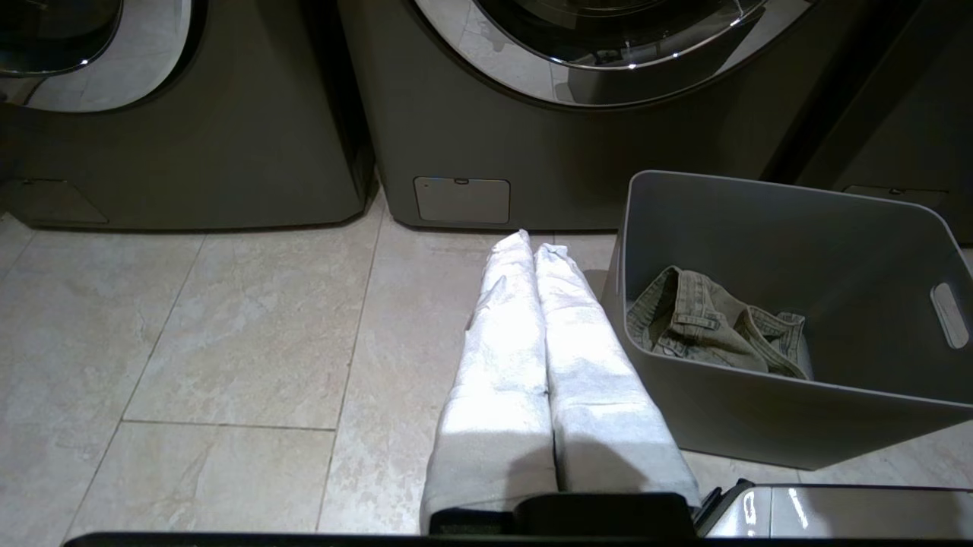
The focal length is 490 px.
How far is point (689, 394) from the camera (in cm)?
52.4
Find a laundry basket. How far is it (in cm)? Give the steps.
Position in the image: (842, 259)
Opposite edges: (773, 463), (810, 188)
Size in pixels = √((810 - 773)² + (463 - 188)²) = 277 px
Real size ≈ 36.4 cm
Depth = focal length · real size / size in pixels = 490 · 36.4 / 277 = 64.4 cm
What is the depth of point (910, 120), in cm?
69.4
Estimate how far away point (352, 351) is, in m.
0.797
